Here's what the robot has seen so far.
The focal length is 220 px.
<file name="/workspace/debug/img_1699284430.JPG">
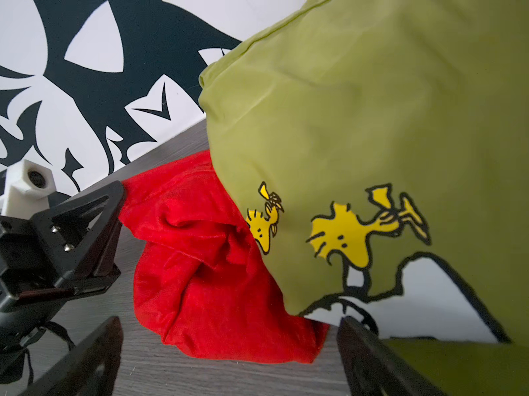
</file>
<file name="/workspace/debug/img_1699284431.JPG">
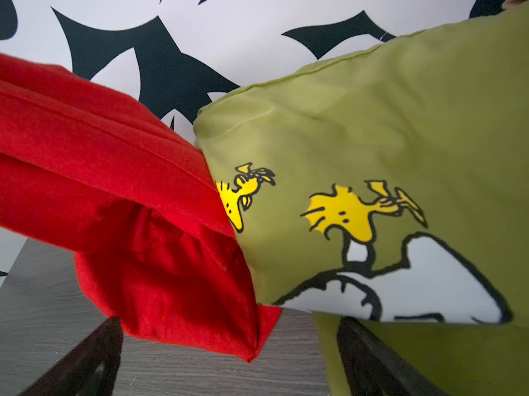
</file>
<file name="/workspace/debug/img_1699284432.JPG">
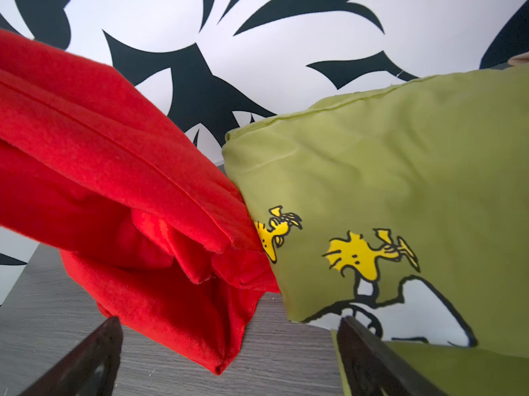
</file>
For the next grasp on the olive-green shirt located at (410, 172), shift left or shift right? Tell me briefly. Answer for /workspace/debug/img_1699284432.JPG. Should be right.
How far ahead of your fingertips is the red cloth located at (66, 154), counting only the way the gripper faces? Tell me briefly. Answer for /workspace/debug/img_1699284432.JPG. 4.6 centimetres along the approach axis.
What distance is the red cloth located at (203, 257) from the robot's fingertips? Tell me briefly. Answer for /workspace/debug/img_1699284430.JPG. Something like 8.6 centimetres.
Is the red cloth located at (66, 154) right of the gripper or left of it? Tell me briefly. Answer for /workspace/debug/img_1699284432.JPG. Left!
